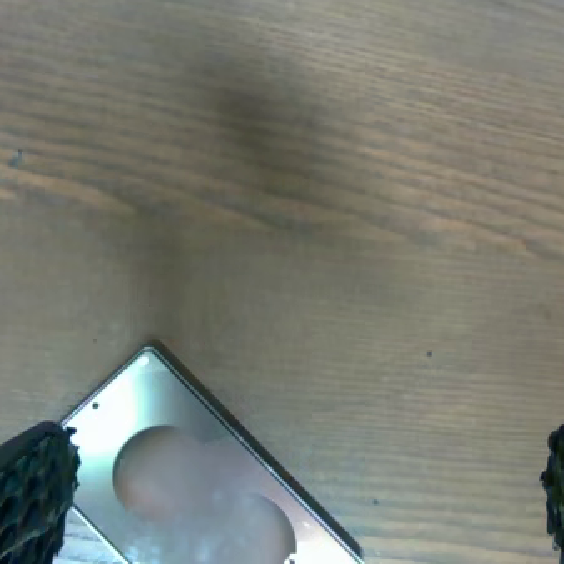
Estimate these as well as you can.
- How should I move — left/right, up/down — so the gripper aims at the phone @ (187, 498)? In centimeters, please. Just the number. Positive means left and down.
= [6.3, 14.8]
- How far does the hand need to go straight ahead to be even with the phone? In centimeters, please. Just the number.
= 11.8
